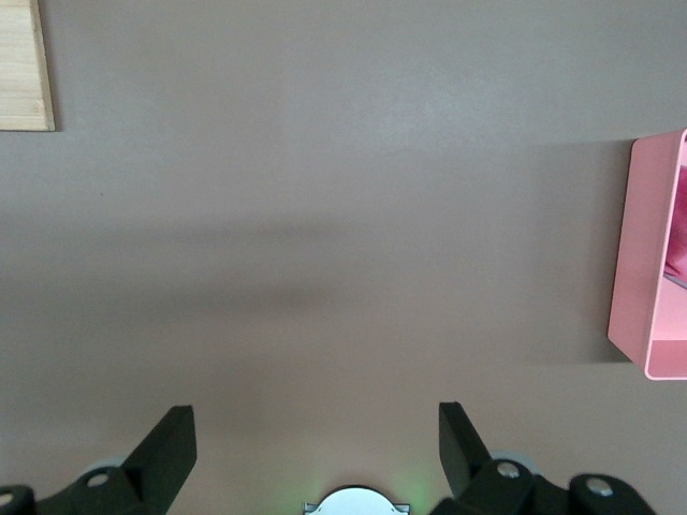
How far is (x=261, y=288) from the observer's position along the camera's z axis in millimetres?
629

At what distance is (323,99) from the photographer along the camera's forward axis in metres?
0.566

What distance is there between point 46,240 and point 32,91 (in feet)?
0.693

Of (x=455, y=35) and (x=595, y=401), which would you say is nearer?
(x=455, y=35)

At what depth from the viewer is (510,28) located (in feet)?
1.769

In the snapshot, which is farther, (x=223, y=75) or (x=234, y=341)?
(x=234, y=341)

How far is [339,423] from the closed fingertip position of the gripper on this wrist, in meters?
0.553

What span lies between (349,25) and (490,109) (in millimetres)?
219

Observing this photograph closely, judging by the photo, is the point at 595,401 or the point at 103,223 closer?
the point at 103,223

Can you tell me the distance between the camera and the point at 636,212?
1.837 feet

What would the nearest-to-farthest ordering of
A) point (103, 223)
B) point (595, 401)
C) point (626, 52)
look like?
1. point (626, 52)
2. point (103, 223)
3. point (595, 401)

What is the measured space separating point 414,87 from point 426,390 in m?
0.453

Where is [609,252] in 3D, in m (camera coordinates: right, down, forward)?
(0.384, -0.010, 0.601)

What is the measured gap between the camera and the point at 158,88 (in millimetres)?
569

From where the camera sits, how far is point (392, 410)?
0.668 m

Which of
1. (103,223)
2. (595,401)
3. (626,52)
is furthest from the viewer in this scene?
(595,401)

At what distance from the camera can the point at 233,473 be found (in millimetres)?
703

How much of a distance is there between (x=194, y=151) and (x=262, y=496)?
1.903 feet

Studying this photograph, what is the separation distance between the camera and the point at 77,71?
566mm

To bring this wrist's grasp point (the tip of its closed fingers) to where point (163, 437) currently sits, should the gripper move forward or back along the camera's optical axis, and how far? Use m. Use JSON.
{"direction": "back", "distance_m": 0.038}

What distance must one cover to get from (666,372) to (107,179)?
32.18 inches

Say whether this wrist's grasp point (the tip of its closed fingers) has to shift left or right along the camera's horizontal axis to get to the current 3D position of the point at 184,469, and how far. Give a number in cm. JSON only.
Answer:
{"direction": "left", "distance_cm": 4.3}

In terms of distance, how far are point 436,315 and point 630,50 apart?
17.34 inches

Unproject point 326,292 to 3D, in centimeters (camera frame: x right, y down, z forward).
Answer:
(-2.9, 5.0, 62.7)

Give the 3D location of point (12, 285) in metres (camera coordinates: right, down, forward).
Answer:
(-0.518, 0.041, 0.639)

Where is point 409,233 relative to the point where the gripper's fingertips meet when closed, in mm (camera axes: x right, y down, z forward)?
(103, -97, 440)

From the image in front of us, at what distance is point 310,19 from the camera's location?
1.784ft
